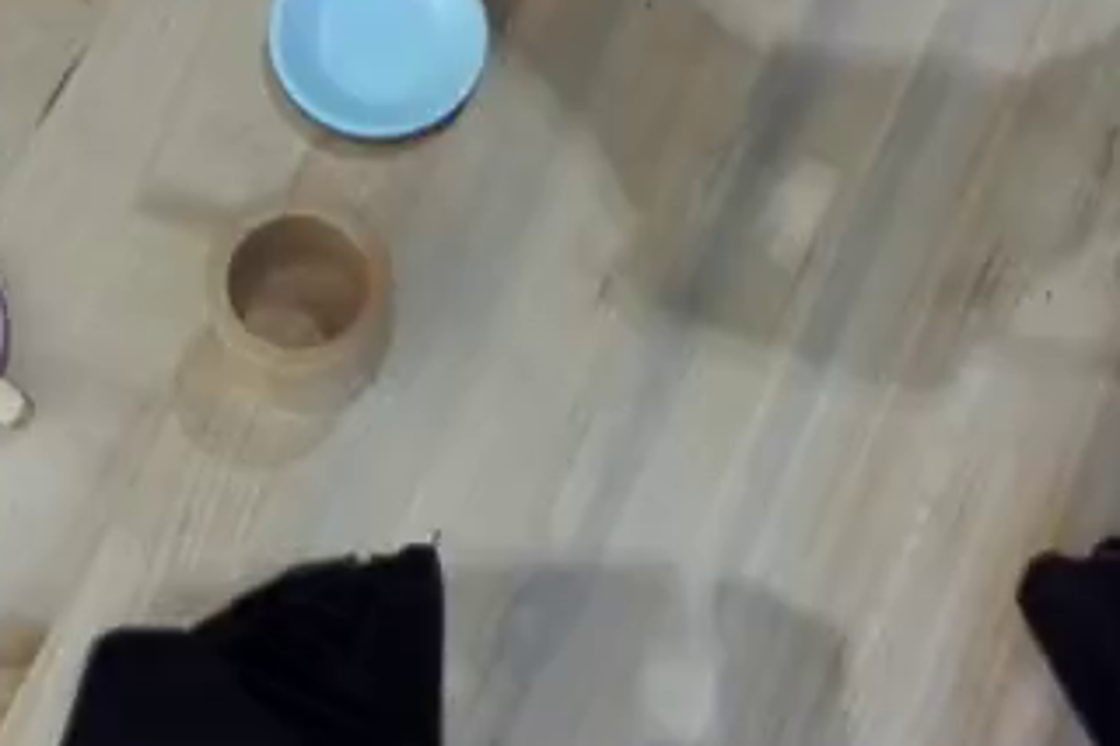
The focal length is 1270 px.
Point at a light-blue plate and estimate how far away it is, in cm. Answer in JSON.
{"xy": [379, 12], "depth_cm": 46.8}
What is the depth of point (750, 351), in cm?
46.1
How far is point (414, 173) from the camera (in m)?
0.464
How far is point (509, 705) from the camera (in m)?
0.435
